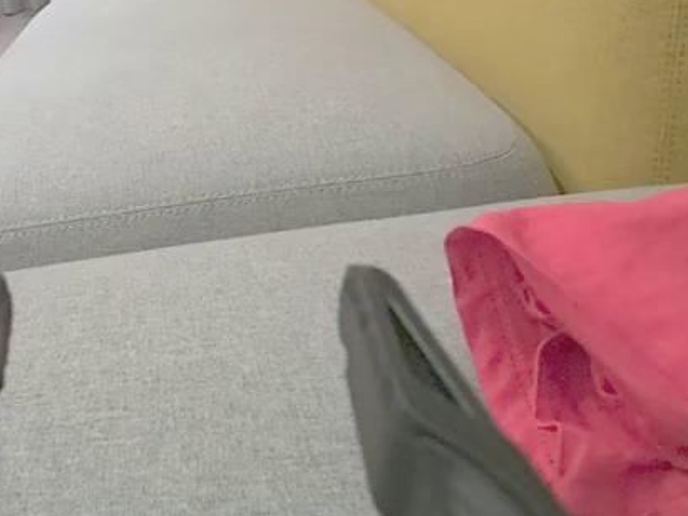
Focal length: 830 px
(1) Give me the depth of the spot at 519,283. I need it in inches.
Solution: 10.4in
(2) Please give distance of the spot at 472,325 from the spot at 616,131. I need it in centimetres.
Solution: 39.6cm
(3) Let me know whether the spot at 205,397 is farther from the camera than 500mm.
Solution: no
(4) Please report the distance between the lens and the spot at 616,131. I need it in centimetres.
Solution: 63.6cm
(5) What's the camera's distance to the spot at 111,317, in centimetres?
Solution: 36.7cm
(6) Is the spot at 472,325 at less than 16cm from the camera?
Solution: no
